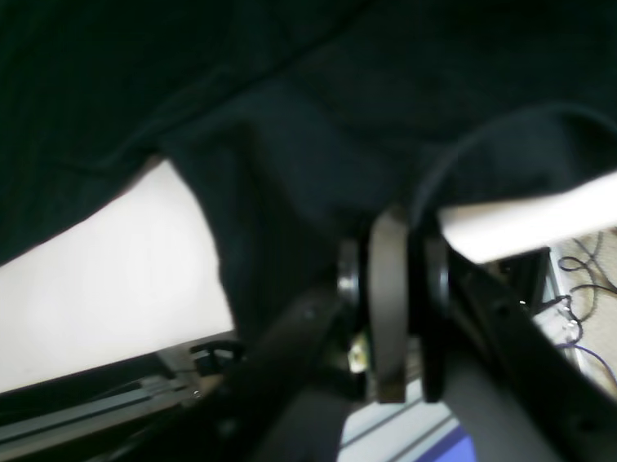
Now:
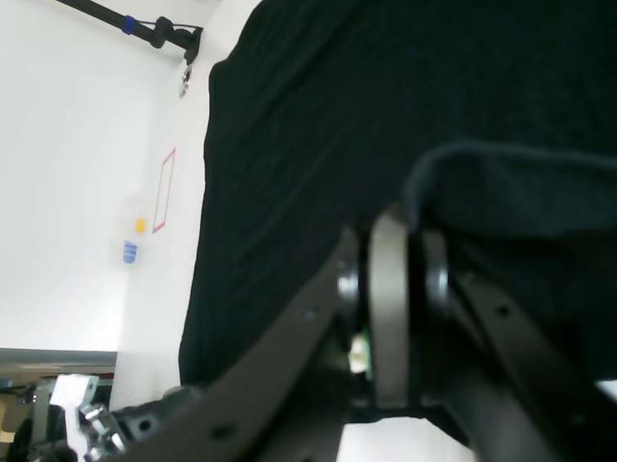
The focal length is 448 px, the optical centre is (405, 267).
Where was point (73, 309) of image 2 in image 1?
out of view
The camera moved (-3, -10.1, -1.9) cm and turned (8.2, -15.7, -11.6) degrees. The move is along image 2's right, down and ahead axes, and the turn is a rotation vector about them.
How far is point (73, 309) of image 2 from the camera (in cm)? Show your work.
In image 1: out of view, so can't triangulate
Depth by eye ≈ 96.8 cm
